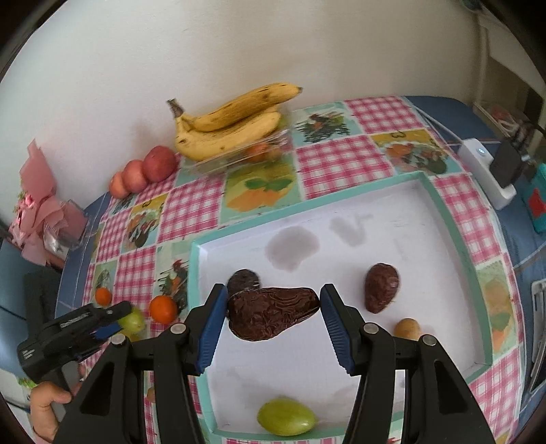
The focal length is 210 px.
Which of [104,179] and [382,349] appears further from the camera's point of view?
[104,179]

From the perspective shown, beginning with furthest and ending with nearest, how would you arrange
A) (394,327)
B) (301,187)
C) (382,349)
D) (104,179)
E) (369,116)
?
(104,179)
(369,116)
(301,187)
(394,327)
(382,349)

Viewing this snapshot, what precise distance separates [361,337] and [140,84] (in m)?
0.50

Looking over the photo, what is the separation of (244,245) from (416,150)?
278 millimetres

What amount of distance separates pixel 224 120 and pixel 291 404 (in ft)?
1.18

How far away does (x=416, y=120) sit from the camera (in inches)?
10.33

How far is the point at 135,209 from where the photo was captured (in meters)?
0.38

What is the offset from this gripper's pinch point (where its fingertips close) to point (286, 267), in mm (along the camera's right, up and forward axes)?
(14, 2, 88)

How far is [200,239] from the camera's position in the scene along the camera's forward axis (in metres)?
0.24

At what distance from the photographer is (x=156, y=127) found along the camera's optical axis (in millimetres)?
372

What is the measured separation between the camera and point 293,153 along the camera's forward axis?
11.88 inches

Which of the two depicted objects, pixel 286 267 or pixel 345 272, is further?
pixel 286 267

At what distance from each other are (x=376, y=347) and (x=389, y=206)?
189 millimetres

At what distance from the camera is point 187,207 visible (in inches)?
12.35

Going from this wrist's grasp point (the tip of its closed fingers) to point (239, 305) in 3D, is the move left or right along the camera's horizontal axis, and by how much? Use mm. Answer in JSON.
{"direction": "left", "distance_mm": 18}

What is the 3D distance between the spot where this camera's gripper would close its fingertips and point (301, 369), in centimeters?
10.0

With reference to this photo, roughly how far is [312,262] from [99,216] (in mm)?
604

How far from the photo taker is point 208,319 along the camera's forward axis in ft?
0.27

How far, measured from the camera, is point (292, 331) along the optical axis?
18.6 cm

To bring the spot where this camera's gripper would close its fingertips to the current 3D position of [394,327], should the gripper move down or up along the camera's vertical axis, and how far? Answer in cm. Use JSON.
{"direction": "down", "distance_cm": 4.9}

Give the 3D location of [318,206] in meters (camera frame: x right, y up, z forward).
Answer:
(0.050, 0.031, 0.218)

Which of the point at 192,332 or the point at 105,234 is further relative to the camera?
the point at 105,234

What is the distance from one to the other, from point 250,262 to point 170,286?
0.420 ft

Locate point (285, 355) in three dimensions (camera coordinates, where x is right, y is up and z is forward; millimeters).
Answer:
(13, -115, 177)

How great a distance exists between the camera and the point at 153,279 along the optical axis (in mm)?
277

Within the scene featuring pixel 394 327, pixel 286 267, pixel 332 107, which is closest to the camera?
pixel 394 327

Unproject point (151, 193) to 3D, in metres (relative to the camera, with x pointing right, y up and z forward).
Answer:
(-0.259, 0.089, 0.390)
